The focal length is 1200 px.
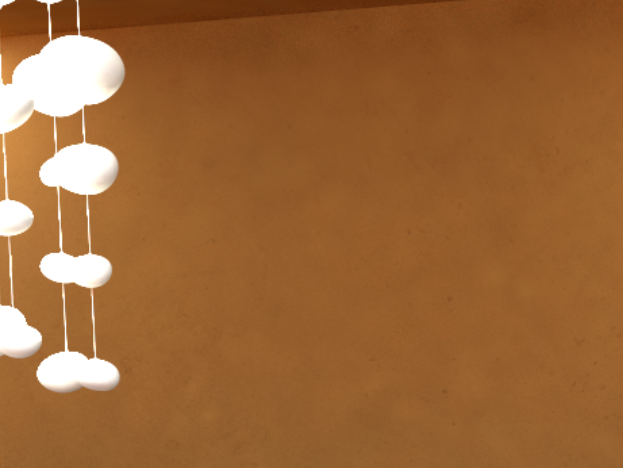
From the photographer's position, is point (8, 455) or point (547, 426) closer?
point (547, 426)

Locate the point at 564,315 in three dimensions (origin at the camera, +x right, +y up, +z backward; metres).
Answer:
(1.40, -0.45, -6.59)

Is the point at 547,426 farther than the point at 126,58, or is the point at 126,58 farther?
the point at 126,58

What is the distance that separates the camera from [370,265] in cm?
683

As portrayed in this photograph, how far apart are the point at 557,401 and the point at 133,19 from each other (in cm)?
322

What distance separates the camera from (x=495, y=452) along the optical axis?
668cm

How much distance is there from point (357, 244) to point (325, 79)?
96 cm

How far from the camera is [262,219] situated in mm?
6978

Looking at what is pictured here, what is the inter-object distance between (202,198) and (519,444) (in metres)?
2.31

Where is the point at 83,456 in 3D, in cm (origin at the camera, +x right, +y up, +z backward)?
(-139, -136, -727)

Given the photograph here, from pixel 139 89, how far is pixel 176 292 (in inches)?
47.9

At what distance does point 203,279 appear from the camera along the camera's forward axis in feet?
23.2

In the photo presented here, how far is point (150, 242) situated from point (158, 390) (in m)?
0.88

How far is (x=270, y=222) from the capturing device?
22.9 feet

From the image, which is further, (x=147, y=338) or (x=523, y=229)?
(x=147, y=338)

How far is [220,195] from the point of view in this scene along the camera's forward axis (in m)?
7.04

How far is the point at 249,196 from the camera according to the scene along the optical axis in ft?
23.0

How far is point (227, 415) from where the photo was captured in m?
7.05

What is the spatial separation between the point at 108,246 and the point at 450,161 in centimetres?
211

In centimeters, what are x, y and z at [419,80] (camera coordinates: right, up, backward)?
(61, 86, -675)

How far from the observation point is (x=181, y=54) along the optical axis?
279 inches
